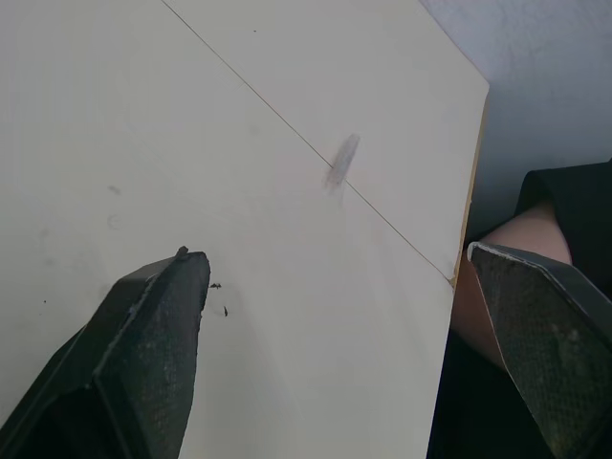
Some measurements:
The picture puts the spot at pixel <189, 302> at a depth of 0.085 meters.
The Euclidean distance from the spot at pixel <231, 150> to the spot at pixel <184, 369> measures 0.151 meters.
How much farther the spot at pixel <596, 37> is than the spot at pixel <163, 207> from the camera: 0.305 meters.
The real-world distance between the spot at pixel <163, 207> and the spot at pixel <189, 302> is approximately 0.095 meters.
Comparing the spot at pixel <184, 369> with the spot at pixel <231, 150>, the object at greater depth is the spot at pixel <231, 150>.
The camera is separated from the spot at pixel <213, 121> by 0.212 meters.
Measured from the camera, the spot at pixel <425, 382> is 0.225 meters away.
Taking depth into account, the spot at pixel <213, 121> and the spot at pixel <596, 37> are 0.531 meters apart.
